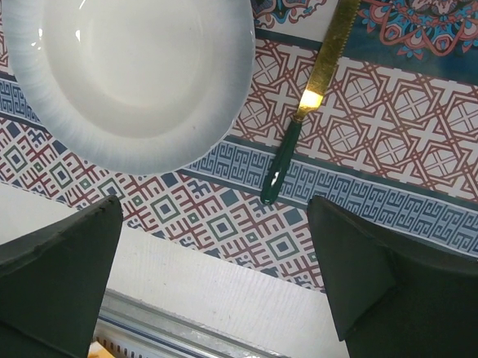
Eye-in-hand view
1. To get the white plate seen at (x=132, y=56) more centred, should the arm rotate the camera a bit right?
no
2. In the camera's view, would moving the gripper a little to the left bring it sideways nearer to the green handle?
no
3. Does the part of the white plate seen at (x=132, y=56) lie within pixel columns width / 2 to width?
no
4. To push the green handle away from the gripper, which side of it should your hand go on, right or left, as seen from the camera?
left
